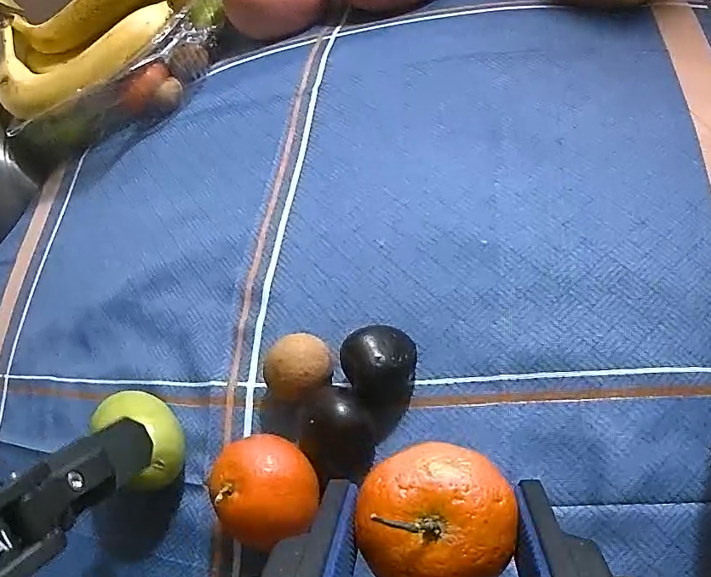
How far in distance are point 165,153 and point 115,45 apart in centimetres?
8.9

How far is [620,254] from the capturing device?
178 mm

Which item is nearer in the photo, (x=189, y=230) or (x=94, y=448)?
(x=94, y=448)

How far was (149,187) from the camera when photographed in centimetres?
30.2

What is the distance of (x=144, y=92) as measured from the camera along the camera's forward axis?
12.80 inches

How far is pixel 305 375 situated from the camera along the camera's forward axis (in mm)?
185

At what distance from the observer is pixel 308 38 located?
31.6 centimetres

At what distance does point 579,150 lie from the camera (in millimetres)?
206

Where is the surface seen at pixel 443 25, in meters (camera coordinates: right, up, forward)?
(0.046, 0.157, 0.277)

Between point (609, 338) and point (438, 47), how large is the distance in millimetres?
189

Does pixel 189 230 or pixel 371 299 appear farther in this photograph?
pixel 189 230

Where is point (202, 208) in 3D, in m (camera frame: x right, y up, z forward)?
(-0.083, 0.044, 0.274)

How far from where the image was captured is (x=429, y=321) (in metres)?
0.19

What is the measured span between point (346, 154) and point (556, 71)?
0.369 feet

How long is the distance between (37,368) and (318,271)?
0.19 meters

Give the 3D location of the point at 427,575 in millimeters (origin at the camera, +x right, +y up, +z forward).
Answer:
(13, -58, 94)

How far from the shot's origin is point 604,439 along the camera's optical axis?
5.96 inches

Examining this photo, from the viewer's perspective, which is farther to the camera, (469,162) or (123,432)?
(469,162)

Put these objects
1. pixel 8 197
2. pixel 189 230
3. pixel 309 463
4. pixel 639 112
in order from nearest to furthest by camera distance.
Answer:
pixel 309 463 → pixel 639 112 → pixel 189 230 → pixel 8 197

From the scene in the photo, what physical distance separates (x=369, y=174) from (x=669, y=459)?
0.17 metres

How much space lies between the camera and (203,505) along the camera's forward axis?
193 mm

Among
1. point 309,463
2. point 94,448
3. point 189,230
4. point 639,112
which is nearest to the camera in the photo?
point 94,448

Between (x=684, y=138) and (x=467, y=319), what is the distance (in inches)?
5.11
